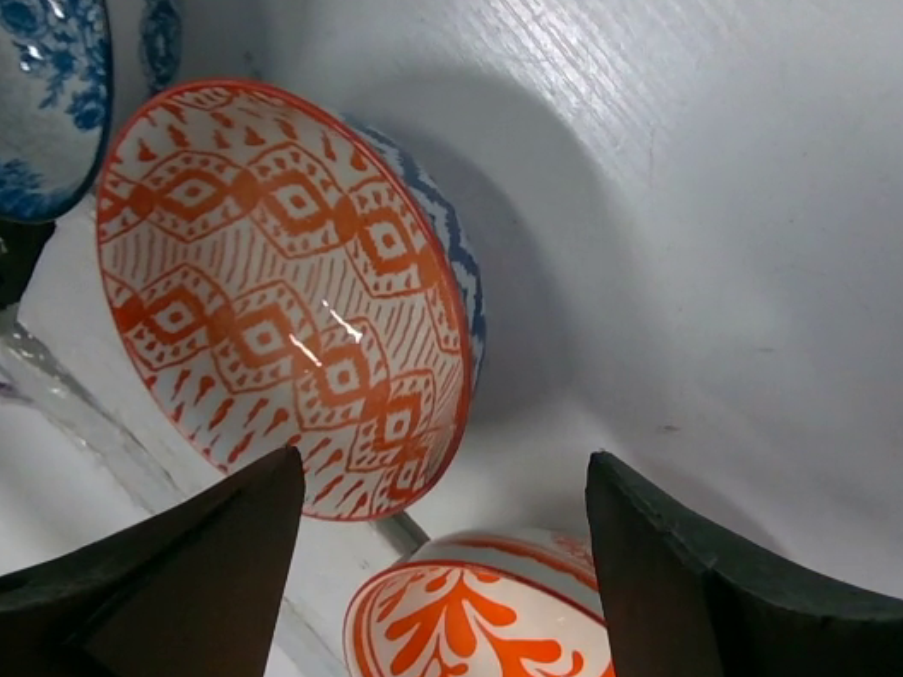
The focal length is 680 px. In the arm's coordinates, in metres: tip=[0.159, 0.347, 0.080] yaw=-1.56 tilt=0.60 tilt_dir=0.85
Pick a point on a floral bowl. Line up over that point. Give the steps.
Floral bowl: at (19, 72)
Going straight down, the gripper lands at: (464, 440)
Gap right in the image ≈ -0.179 m
Gap up in the image ≈ 0.073 m
Image right, in the arm's axes = (cos(yaw), sin(yaw)) = (cos(-1.56), sin(-1.56)) = (0.011, -1.000)
Image up, in the arm's axes = (-sin(yaw), cos(yaw)) = (1.000, 0.011)
Move = gap right · image right + gap up · image up = -0.179 · (0.011, -1.000) + 0.073 · (1.000, 0.011) = (0.071, 0.180) m
Target = tip + move = (0.159, 0.347) + (0.071, 0.180) = (0.230, 0.527) m
Distance to move = √(0.071² + 0.180²) = 0.193 m
Lined up before the move (within 0.02 m)? 0.193 ≥ 0.02, so no
